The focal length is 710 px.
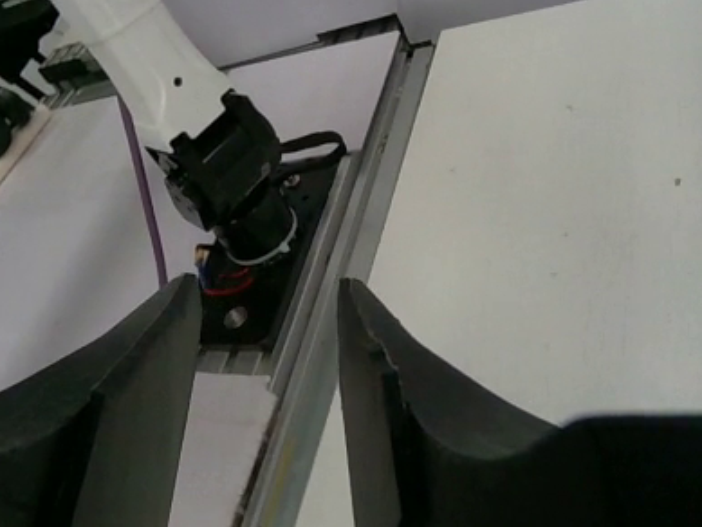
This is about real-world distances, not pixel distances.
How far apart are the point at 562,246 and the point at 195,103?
0.858ft

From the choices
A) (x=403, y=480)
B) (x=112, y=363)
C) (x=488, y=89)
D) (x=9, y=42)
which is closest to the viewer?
(x=403, y=480)

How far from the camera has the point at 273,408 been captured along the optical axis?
1.584 feet

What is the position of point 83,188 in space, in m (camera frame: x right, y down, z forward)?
(-0.311, -0.087, 0.797)

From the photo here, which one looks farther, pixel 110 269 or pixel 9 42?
pixel 9 42

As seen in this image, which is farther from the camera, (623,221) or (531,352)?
(623,221)

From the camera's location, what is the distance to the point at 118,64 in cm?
43.2

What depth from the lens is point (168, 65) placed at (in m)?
0.447

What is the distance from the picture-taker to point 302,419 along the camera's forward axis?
47.0 centimetres

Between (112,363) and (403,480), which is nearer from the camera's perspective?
(403,480)

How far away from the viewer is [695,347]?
0.398 meters

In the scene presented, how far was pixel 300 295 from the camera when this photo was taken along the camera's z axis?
1.770 ft

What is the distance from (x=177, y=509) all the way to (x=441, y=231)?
0.264 meters

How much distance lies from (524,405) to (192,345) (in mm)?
308

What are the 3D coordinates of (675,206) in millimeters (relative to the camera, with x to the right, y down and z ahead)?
(206, -37, 463)

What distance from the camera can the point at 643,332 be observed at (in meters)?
0.416

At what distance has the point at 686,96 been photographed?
1.712 feet

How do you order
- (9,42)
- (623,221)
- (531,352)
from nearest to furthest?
1. (531,352)
2. (623,221)
3. (9,42)

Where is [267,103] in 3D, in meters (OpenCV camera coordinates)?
(-0.090, -0.173, 0.751)

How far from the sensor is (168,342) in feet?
0.379

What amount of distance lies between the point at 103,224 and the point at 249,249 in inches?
9.99

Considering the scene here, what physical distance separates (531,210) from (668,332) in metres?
0.134

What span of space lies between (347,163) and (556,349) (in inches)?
10.61
